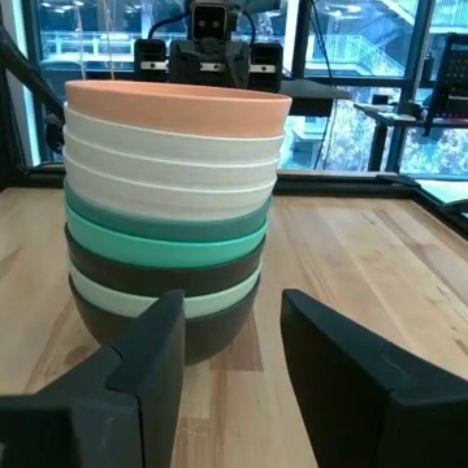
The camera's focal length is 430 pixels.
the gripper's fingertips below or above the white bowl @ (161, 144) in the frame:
Below.
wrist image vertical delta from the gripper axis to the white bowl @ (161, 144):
Up 0.8 inches.
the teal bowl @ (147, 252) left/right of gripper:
Left.
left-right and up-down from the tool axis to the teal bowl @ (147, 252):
Left 1.6 inches, down 1.7 inches.
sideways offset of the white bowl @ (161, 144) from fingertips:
Left 1.2 inches.
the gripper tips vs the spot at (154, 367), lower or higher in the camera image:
Higher.
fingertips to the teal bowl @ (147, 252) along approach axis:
5.5 inches.
